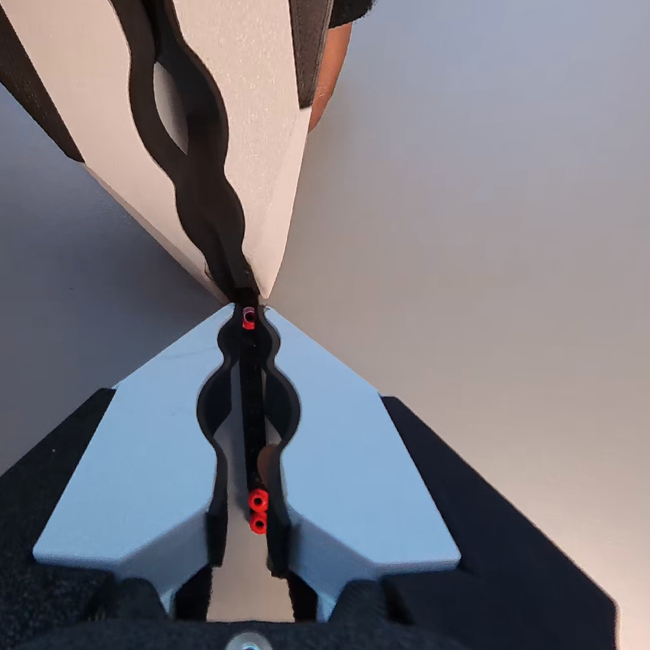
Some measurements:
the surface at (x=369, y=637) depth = 5 cm
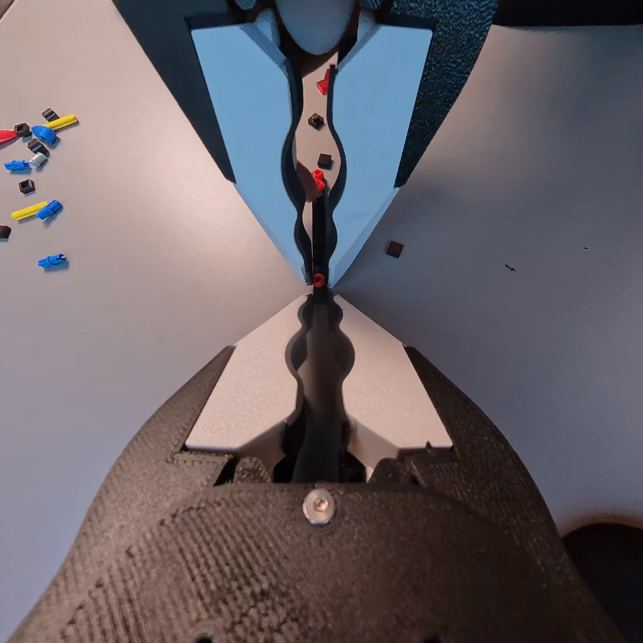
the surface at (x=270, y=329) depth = 10 cm
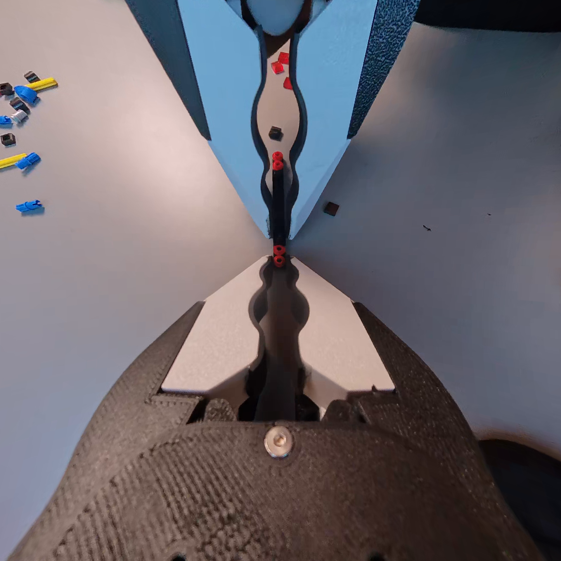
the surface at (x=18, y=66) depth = 20 cm
